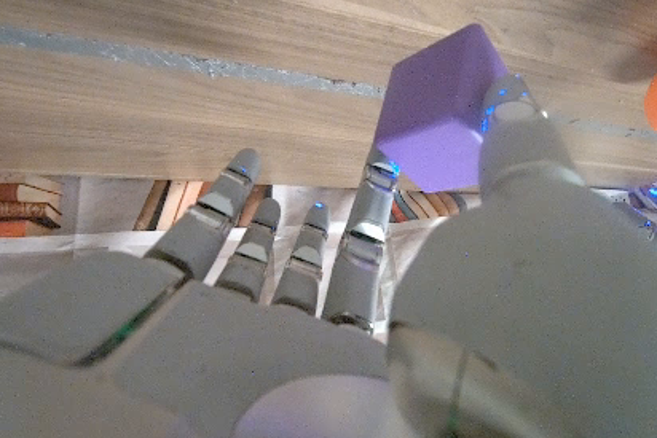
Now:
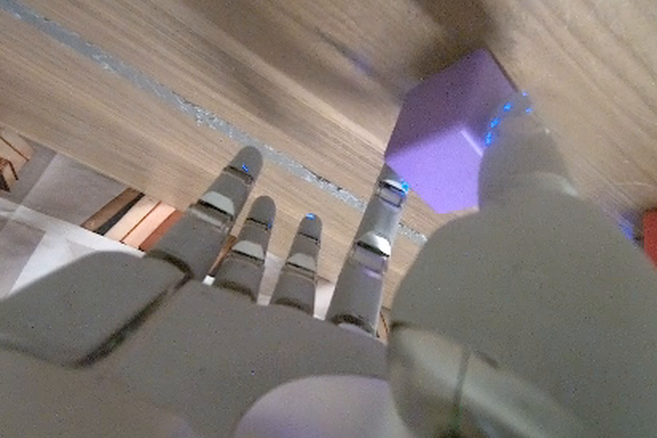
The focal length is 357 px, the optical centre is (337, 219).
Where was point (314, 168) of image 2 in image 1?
[328, 71]
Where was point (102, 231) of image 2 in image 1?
[153, 227]
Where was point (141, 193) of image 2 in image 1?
[167, 180]
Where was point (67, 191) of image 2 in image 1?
[107, 206]
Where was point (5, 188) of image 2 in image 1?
[56, 226]
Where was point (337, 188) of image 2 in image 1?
[352, 83]
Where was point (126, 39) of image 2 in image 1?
[130, 18]
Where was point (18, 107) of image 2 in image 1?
[36, 145]
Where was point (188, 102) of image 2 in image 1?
[199, 59]
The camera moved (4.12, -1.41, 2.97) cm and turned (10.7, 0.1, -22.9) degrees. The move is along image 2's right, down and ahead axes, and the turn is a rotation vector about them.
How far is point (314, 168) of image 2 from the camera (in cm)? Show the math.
In image 1: (328, 71)
Lens distortion: small, but non-square pixels can throw off triangulation
Estimated depth ~ 26.6 cm
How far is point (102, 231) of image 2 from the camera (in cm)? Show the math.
In image 1: (153, 227)
Lens distortion: small
With the camera's turn undone = (153, 227) rotated by (-10.7, -0.1, 22.9) degrees = (150, 219)
Disparity in x = 150 - 102 = 48 px
Pixels from centre = 150 - 337 = -187 px
Depth = (focal length * move right - pixels from centre * move ahead) / disparity = (357 * 4.12 - (-187) * 2.97) / 48 = (1470.84 - (-555.39)) / 48 = 2026.23 / 48 = 42.2 cm
